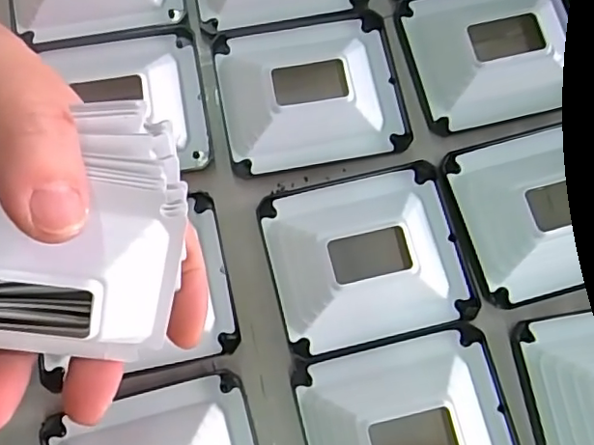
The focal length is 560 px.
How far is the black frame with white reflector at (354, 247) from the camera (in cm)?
22.8
